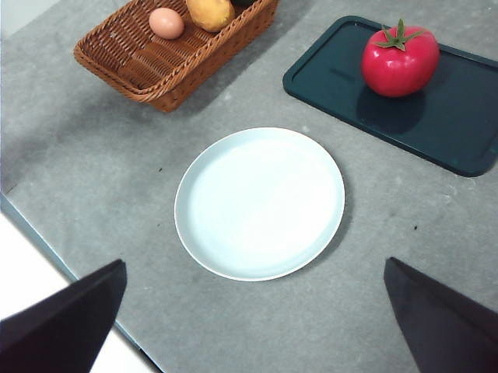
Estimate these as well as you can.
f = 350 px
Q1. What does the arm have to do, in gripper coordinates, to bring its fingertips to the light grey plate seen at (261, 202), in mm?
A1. 6 mm right, then 87 mm down, then 253 mm forward

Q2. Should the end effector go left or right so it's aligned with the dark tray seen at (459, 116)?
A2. right

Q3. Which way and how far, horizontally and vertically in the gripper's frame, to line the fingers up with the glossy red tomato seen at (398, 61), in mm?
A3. 152 mm right, then 59 mm up

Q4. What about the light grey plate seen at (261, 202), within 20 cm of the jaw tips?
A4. no

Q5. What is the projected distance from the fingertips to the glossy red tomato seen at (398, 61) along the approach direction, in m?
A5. 0.293 m

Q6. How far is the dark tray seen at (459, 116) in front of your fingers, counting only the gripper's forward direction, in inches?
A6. 11.5 in

